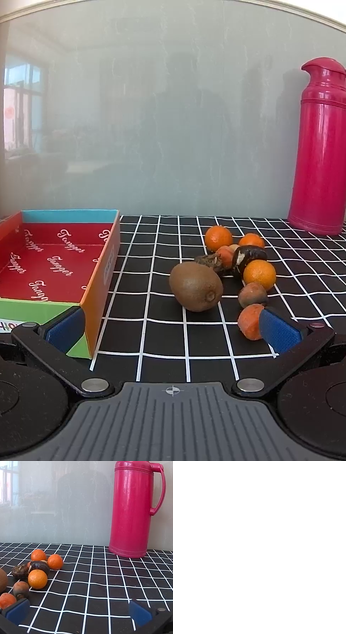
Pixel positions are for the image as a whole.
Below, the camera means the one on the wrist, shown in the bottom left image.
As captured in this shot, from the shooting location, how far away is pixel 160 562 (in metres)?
0.450

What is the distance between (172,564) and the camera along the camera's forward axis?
0.438 m

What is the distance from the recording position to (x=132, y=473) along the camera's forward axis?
0.403 metres

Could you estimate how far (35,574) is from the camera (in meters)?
0.281

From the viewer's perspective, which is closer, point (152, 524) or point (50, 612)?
point (50, 612)

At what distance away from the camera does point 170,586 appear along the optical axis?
1.030 feet

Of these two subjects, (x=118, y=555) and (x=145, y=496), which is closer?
(x=145, y=496)

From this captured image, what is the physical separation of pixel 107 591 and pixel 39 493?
0.453 m

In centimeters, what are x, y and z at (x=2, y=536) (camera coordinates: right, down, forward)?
(-37.6, -5.6, 60.9)

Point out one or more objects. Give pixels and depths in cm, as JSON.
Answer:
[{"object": "tall pink thermos jug", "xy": [134, 500], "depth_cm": 42.9}, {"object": "checked tablecloth", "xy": [144, 588], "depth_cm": 30.8}]

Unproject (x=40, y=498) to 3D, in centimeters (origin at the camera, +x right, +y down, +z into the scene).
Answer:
(-17.5, -19.5, 55.5)

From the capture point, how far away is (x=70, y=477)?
0.526m

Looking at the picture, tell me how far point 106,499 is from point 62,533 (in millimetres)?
214

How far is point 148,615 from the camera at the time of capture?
0.088 meters

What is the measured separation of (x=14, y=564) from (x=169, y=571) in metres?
0.438

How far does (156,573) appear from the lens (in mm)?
377

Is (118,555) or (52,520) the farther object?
(52,520)

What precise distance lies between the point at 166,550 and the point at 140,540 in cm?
21.1
